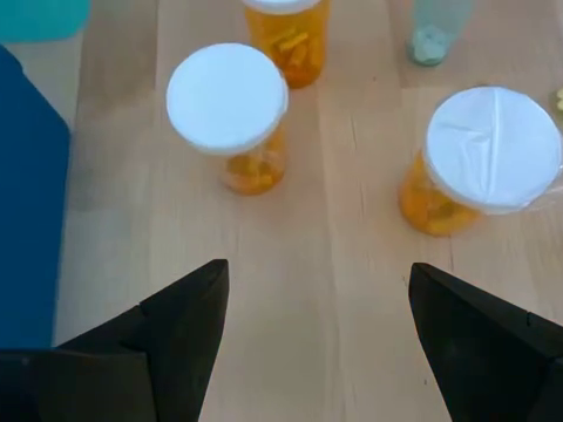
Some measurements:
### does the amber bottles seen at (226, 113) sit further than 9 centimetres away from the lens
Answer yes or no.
yes

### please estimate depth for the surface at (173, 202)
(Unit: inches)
about 8.1 inches

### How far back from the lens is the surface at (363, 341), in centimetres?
about 17.9 centimetres

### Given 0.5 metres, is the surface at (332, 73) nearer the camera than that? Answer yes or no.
yes

